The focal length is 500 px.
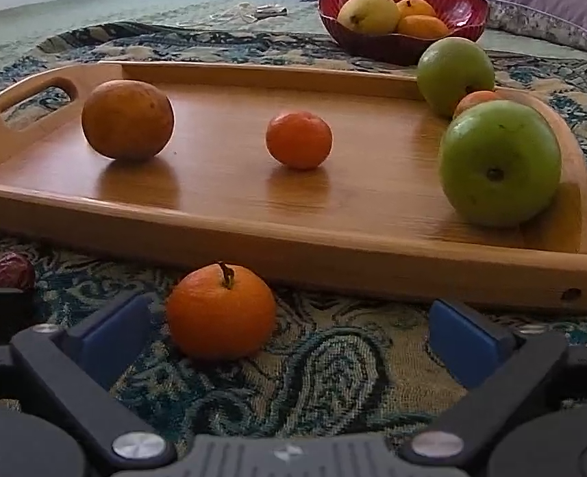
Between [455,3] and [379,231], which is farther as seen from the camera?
[455,3]

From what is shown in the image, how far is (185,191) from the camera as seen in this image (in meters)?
0.254

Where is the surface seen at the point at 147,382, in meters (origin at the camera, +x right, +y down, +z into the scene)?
(-0.045, 0.046, 0.152)

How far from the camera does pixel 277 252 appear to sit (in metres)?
0.186

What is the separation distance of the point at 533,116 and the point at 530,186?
0.030 metres

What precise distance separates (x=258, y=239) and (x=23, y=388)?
116 millimetres

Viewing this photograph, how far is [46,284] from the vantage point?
0.191m

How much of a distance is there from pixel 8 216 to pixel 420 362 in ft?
0.617

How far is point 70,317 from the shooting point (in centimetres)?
17.7

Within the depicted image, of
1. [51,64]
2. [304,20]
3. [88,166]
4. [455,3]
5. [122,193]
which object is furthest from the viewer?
[304,20]

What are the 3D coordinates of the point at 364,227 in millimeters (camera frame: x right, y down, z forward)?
(31, -5, 225)

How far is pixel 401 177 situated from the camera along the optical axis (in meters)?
0.268

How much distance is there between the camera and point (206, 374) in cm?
15.7

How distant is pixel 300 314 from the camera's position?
18.4 cm

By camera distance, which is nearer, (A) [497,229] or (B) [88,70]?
(A) [497,229]

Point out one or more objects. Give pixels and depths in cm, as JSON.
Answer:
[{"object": "loose mandarin", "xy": [220, 312], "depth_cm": 15.4}]

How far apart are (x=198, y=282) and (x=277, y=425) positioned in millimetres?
51

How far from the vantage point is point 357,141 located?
0.308 m
